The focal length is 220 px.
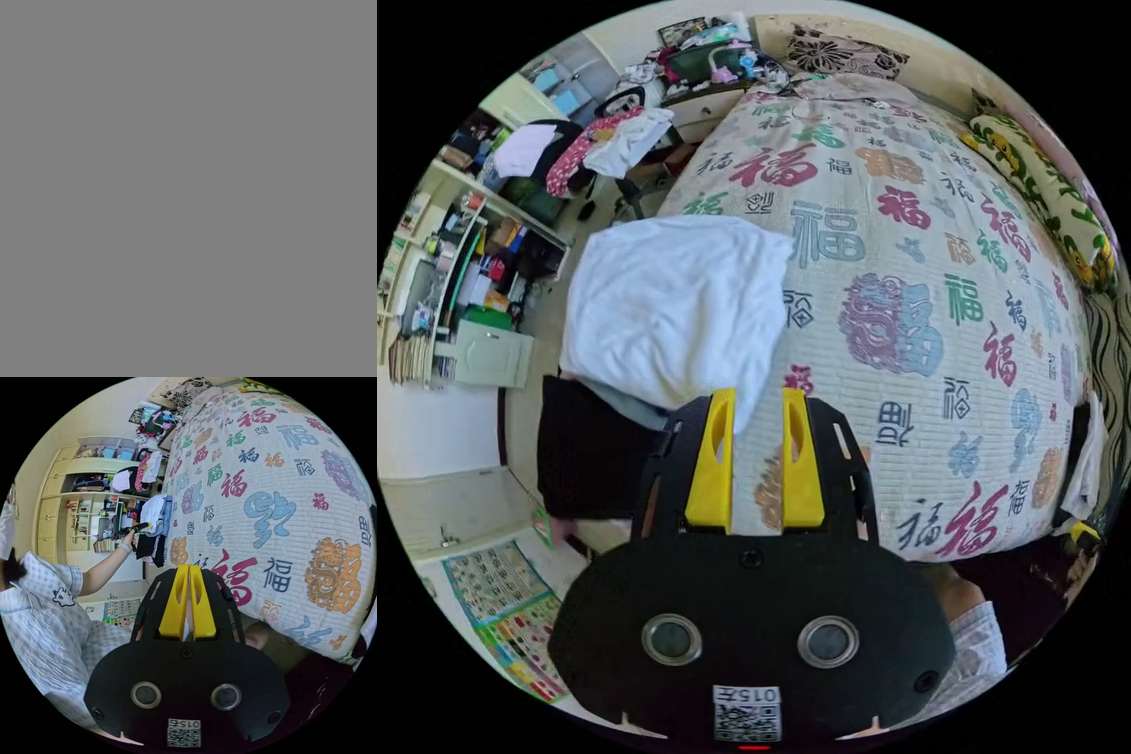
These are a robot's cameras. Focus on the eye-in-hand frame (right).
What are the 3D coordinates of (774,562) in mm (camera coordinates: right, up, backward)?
(4, -45, -45)

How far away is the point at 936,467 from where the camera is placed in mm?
275

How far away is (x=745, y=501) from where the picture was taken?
321 mm

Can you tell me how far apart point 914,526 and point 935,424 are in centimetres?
17.7

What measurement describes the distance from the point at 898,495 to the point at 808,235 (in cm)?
46.3

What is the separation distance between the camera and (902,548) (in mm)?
269

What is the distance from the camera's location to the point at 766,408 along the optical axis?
0.326m

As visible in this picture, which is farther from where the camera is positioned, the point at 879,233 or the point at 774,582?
the point at 879,233

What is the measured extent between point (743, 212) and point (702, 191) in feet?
0.473

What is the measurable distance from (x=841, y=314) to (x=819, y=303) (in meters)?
0.037

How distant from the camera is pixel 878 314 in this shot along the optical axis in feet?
1.004

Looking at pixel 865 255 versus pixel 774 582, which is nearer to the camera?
pixel 774 582

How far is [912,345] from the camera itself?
0.294 metres

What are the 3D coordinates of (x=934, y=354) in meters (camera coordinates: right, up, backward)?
(0.282, 0.047, -0.286)

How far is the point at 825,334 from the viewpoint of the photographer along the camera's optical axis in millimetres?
318

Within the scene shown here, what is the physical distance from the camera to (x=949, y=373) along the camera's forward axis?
281 millimetres

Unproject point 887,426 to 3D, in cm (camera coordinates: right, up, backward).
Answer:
(19.3, -6.4, -29.6)

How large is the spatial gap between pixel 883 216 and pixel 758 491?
21.51 inches

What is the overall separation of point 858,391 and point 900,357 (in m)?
0.089

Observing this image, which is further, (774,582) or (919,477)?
(919,477)

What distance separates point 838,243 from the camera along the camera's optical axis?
326mm
